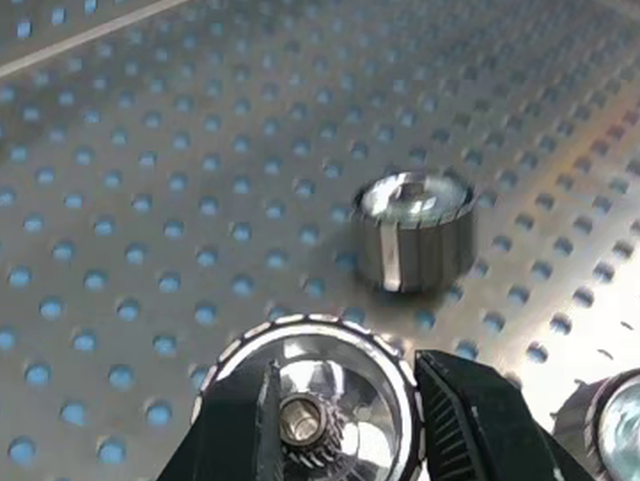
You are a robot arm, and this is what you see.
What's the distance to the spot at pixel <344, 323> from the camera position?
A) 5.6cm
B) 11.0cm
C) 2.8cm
B
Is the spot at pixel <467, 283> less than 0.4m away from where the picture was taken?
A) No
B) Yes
B
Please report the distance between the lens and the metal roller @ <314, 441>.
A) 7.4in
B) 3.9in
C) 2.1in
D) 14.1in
B
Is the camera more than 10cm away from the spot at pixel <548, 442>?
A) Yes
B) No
B
